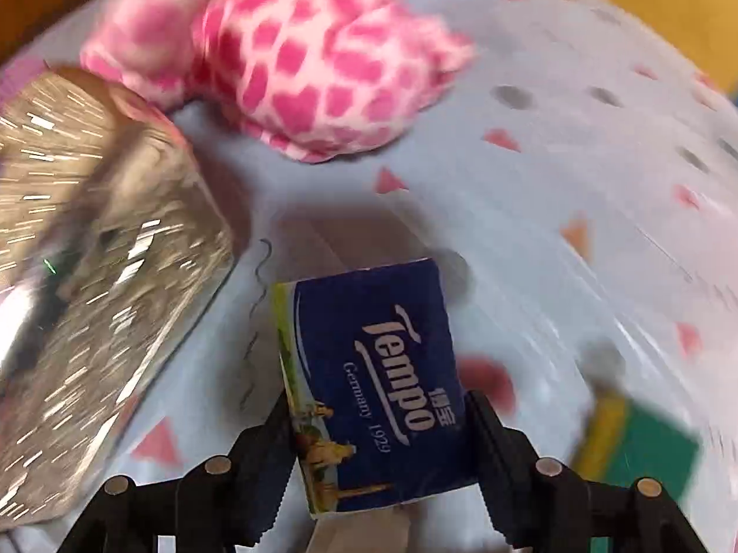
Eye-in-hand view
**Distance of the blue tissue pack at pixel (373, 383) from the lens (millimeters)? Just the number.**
100

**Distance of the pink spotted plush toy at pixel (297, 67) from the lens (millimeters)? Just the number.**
135

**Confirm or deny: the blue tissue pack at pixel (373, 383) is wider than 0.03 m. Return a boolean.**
True

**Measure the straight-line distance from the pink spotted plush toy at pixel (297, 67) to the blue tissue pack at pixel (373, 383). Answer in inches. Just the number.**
5.4

